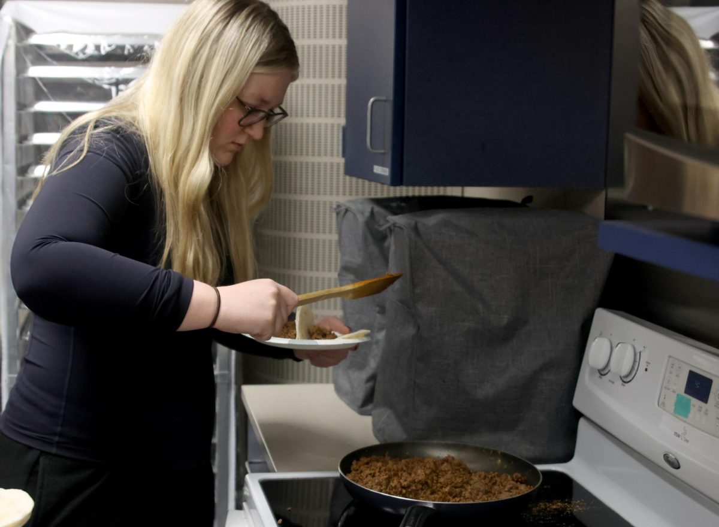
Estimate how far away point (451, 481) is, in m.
1.153
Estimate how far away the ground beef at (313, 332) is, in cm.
148.5
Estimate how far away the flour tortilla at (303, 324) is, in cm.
144.2
